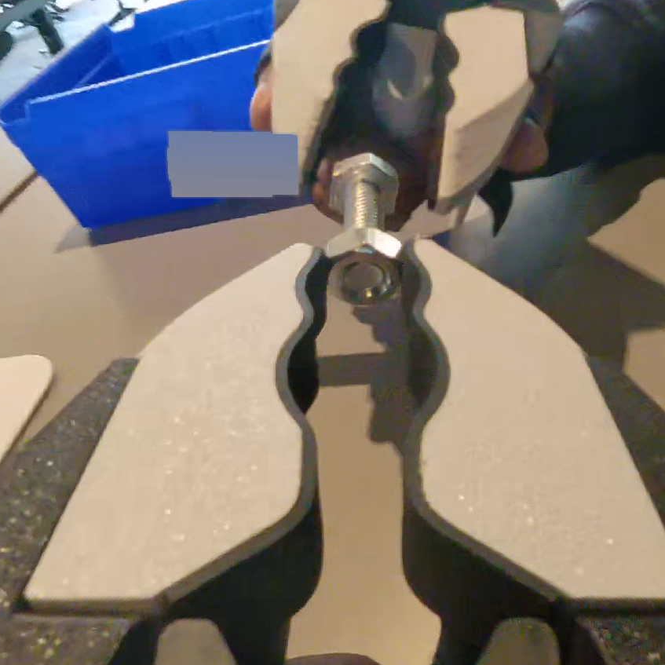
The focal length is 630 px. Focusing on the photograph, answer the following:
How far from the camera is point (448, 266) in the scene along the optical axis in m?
0.114

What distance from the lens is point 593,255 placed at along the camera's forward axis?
30.6 cm

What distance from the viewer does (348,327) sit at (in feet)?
1.043

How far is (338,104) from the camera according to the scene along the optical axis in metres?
0.169

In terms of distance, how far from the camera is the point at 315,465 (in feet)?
0.254

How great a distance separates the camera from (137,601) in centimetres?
6.4

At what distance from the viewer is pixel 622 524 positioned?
69mm

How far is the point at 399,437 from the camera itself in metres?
0.257

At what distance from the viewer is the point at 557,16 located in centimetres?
20.6
